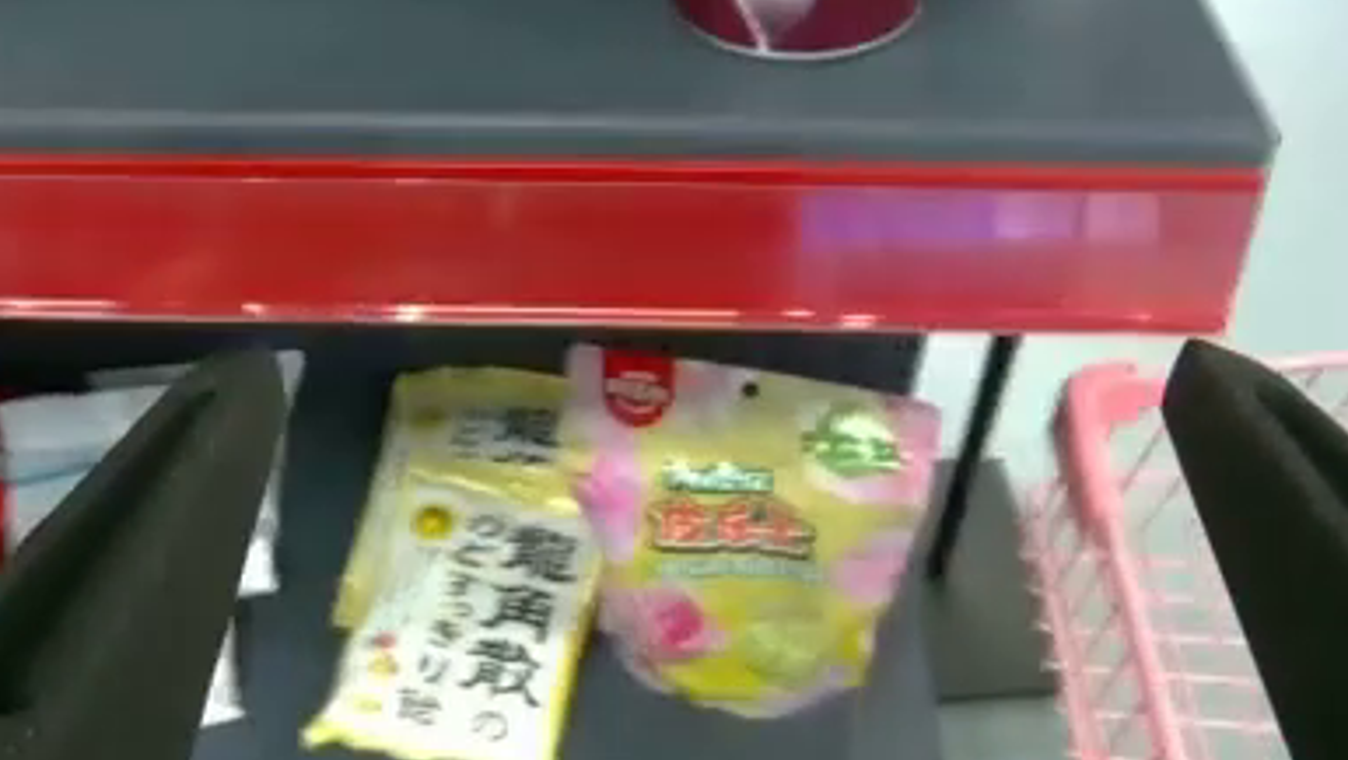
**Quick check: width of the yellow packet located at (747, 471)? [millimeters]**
around 153 mm

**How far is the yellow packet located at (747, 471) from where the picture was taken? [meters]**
around 0.527 m

